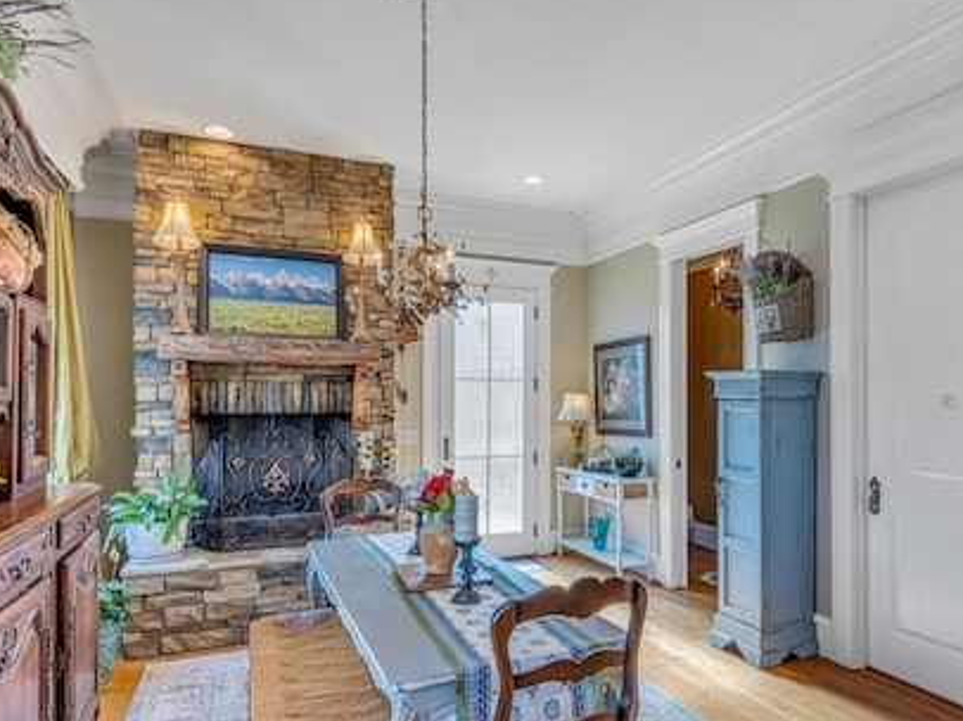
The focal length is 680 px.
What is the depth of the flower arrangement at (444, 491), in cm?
237.1
